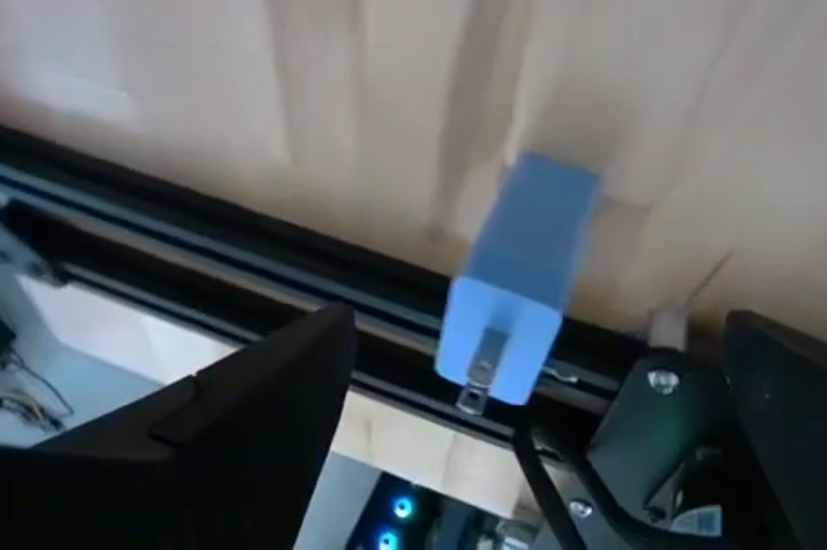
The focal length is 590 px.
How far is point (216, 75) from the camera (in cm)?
19.7
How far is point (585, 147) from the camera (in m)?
0.171
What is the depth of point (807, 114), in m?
0.145
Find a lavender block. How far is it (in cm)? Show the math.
Position in the image: (520, 275)
Edge pixels: (461, 268), (566, 303)
Size in pixels = sqrt((566 - 461)**2 + (303 - 268)**2) = 111 px
Actual size ~ 2.7 cm
Distance = focal length * actual size / size in pixels = 590 * 2.7 / 111 = 14.4 cm
